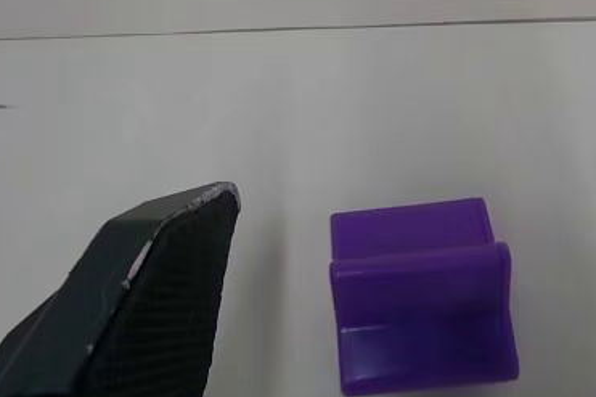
### For the purple block at pixel (418, 272), is its width over 7 cm? Reply YES or NO.
NO

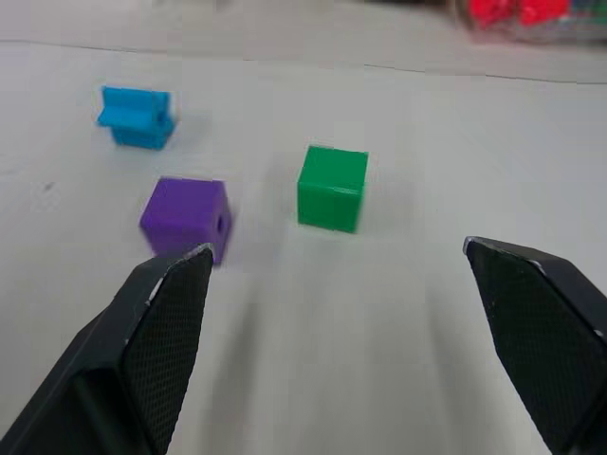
### For the dark green block at pixel (332, 177), is its width over 7 cm? Reply YES or NO.
NO

